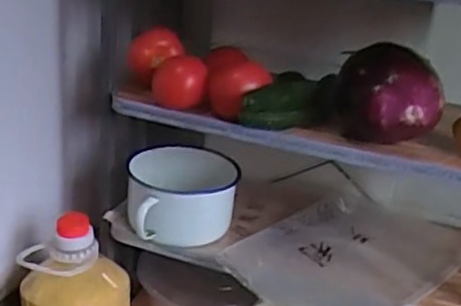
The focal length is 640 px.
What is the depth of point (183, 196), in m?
0.770
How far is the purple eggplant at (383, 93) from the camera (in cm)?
67.0
